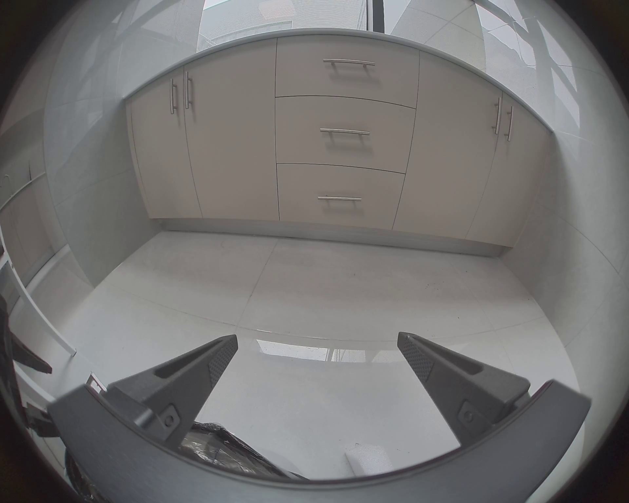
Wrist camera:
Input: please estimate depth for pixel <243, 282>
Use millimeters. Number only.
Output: 533
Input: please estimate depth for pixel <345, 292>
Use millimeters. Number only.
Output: 516
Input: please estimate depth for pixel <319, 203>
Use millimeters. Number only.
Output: 610
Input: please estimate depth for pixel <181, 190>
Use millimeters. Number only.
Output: 614
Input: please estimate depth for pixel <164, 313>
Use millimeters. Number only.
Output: 395
